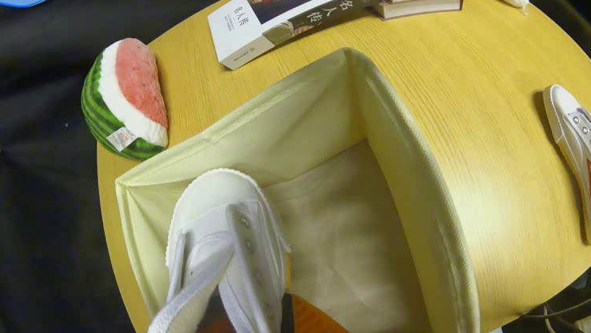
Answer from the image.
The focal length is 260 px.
Estimate the distance between the camera and the round wooden desk at (477, 101). Report lengths in centimeters. 26.4 centimetres or so.
What is the depth value of the watermelon-slice cushion at (126, 99)? Report lengths in centimeters. It's 32.0 centimetres away.
Along the viewing direction, how far away is the point at (416, 66)? Report lengths in centimeters. Close to 29.7 centimetres.
I need to know which is nearer the camera, the point at (314, 75) or the loose book at (290, 9). The point at (314, 75) sits closer.
Give me the range from the camera to the point at (447, 221). Report lengths in centimeters. The depth is 10.7 centimetres.
distance from camera to the point at (226, 21)? Report lengths in centimeters. About 36.1 centimetres.
please estimate depth for the point at (329, 290)
Report lengths in centimeters. It's about 27.1 centimetres away.
In this picture, how far from the camera is the point at (360, 91)? Report lengths in centimeters. Depth: 16.4 centimetres.
